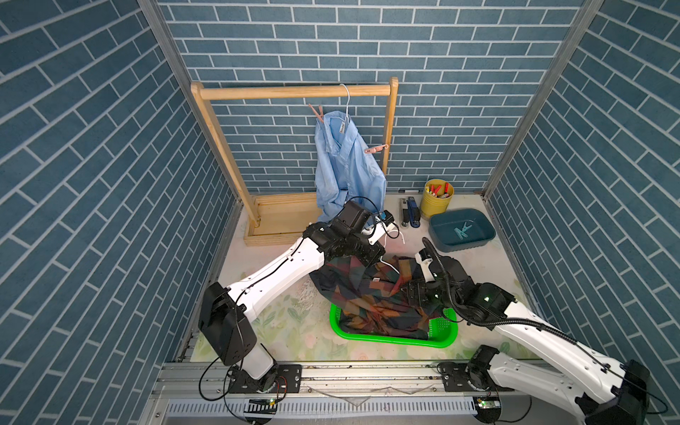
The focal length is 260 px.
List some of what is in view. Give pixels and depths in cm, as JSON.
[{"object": "teal clothespin right shoulder", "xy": [461, 233], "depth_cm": 107.7}, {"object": "white wire hanger blue shirt", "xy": [347, 119], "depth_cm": 77.8}, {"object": "teal plastic tub", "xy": [449, 231], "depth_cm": 110.0}, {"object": "blue black stapler", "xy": [414, 211], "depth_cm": 110.9}, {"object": "wooden clothes rack", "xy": [272, 218], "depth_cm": 113.6}, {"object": "red clothespins in bucket", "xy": [431, 189], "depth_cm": 107.0}]
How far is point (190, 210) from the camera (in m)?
0.90
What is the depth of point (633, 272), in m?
0.62
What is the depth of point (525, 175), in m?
1.01
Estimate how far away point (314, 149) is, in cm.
99.4
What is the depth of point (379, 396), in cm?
72.8
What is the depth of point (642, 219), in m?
0.60
